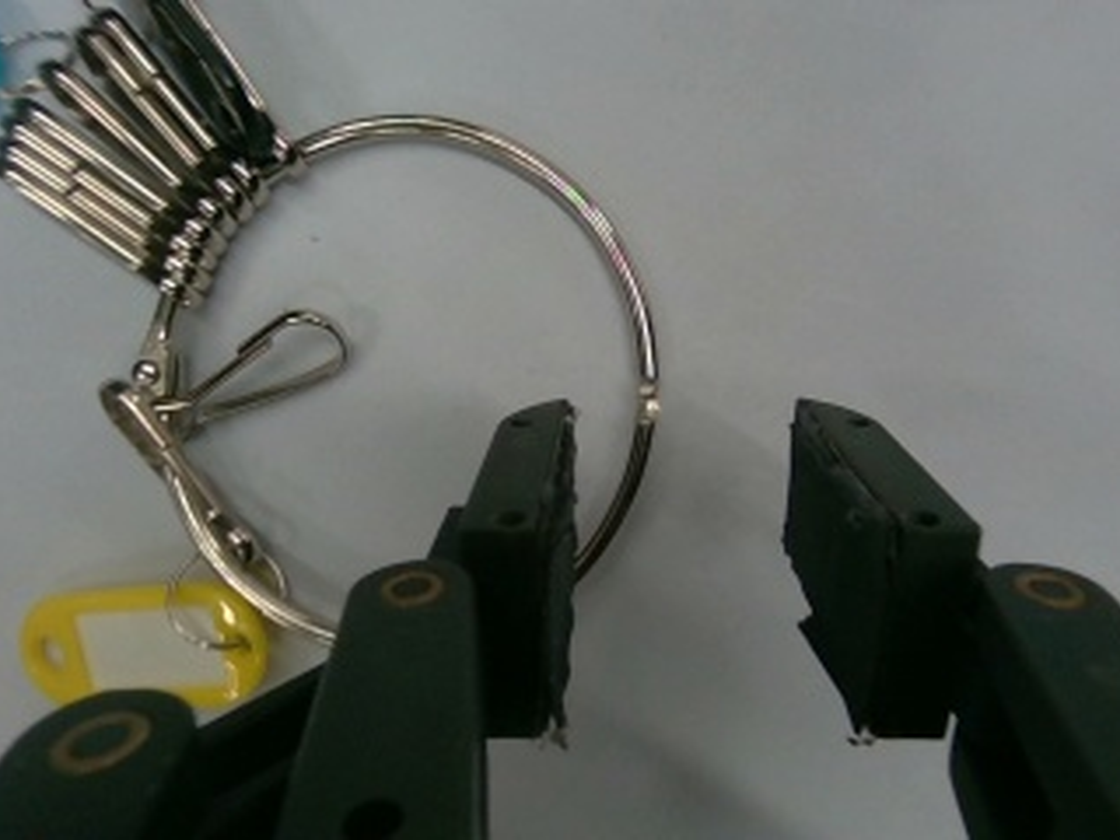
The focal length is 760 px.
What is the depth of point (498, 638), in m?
0.074
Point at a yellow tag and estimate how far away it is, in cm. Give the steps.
Location: (124, 638)
Opposite edges: (22, 644), (271, 644)
Apparent span = 271 - 22 = 249 px
Actual span: about 4.5 cm
Depth = focal length * actual span / apparent span = 760 * 4.5 / 249 = 13.7 cm
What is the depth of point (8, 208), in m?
0.134
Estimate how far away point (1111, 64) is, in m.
0.127
